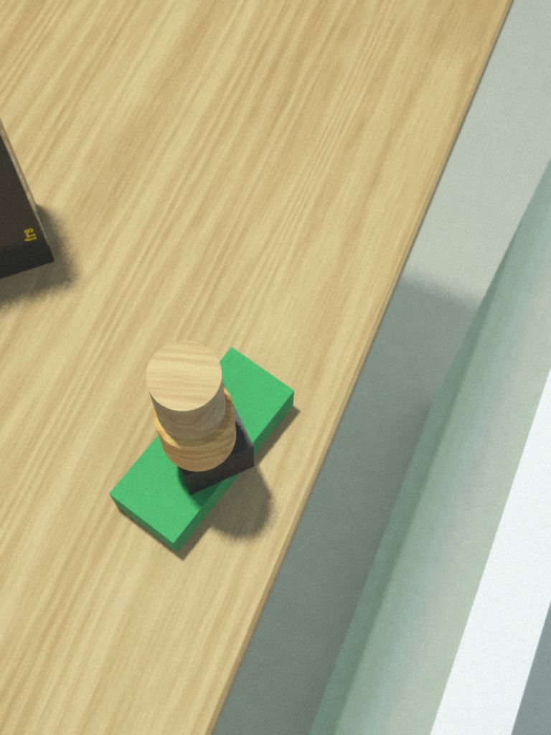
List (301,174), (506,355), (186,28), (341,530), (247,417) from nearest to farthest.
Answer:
(247,417)
(506,355)
(301,174)
(186,28)
(341,530)

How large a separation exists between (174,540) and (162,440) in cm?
6.1

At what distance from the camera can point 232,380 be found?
42.9cm

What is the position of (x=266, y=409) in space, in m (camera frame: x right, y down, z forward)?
(-0.004, 0.019, 0.424)

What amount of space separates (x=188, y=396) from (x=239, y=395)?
101 mm

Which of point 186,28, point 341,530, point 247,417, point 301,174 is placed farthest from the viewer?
point 341,530

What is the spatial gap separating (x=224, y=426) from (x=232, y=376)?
76 mm

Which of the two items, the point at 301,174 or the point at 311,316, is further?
the point at 301,174

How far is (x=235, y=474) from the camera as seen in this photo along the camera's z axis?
41.1 centimetres

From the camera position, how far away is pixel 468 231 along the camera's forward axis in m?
1.344

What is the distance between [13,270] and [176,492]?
0.145m

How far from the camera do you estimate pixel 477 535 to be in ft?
1.034

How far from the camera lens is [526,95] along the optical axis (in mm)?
1434

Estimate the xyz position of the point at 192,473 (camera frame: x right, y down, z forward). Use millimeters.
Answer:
(-33, 43, 382)

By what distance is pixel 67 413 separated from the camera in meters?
0.444

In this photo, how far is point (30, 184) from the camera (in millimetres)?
491

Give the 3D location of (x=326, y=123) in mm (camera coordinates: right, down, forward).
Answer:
(27, -130, 507)

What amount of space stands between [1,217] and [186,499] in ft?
0.496

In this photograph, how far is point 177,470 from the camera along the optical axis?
1.355ft

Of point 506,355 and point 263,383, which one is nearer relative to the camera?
point 263,383

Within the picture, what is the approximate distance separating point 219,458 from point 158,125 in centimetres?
21.4

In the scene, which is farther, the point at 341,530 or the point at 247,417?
the point at 341,530

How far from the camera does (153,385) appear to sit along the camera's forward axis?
1.075 ft
